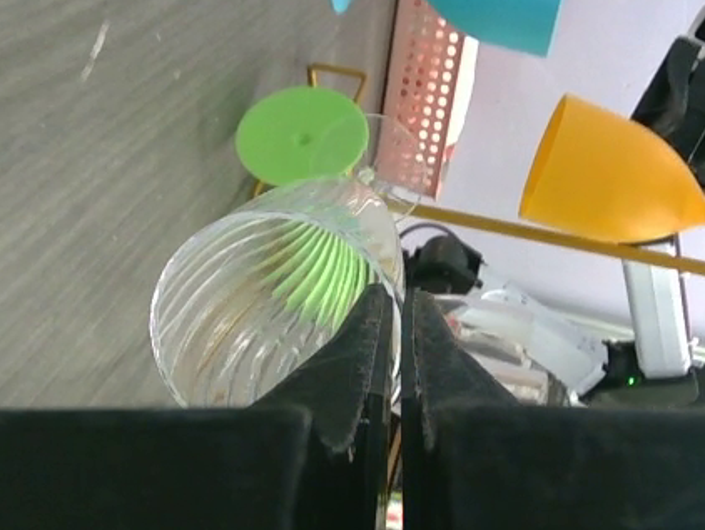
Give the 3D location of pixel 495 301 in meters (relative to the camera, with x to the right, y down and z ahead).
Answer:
(0.169, 0.043, 0.770)

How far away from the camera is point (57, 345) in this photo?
265 millimetres

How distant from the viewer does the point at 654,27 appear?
83.1 centimetres

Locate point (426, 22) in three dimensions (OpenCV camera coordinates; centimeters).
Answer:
(8.3, -27.0, 71.0)

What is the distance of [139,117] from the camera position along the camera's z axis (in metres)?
0.278

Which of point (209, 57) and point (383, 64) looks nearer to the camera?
point (209, 57)

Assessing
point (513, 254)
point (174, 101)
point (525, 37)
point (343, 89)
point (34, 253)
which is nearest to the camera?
point (34, 253)

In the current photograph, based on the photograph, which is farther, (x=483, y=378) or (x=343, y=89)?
(x=343, y=89)

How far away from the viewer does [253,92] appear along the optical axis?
0.389 metres

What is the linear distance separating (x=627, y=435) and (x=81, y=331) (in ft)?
0.907

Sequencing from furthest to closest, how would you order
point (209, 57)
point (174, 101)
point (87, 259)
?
point (209, 57) > point (174, 101) > point (87, 259)

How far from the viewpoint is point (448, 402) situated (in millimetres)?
82

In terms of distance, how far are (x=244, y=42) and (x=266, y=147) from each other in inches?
2.30

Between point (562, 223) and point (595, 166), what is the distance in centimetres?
4.3

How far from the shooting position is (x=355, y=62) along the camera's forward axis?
23.64 inches

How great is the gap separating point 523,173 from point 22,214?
88.6 cm

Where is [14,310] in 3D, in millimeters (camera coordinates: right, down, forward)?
(-116, 15, 235)

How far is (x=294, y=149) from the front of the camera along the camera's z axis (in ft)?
1.202

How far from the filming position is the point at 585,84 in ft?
2.959

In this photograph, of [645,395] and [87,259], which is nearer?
[87,259]

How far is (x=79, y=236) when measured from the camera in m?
0.259

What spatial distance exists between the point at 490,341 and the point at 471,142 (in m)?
0.375

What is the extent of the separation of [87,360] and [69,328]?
0.024m
